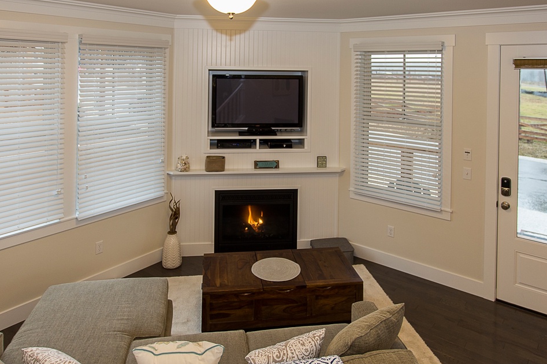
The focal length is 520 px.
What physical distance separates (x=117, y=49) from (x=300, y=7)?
162 centimetres

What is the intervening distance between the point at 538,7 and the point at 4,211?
13.9ft

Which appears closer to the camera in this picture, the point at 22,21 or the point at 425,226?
the point at 22,21

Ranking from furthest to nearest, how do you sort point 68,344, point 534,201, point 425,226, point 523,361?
point 425,226 > point 534,201 > point 523,361 > point 68,344

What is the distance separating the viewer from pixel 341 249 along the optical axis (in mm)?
5150

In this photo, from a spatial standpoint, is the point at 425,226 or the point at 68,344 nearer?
the point at 68,344

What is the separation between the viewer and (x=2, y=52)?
3713 millimetres

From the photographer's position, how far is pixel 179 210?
17.4 ft

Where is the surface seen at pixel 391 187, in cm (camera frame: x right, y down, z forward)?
(116, 5, 509)

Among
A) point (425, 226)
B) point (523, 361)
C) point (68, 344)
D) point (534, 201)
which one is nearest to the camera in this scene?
point (68, 344)

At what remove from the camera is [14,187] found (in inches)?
152

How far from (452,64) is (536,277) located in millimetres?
1932

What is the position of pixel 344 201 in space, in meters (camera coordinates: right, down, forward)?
(0.76, 0.21, 5.51)

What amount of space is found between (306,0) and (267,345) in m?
2.69

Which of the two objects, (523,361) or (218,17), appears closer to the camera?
(523,361)

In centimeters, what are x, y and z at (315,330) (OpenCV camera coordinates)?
(21, 74, 257)

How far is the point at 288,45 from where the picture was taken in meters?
5.28

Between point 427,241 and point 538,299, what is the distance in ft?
3.53

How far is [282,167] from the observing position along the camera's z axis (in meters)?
5.43

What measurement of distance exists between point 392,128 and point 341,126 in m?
0.61

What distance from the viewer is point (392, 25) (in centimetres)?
492

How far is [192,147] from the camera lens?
17.3ft

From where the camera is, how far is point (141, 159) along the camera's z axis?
494 centimetres
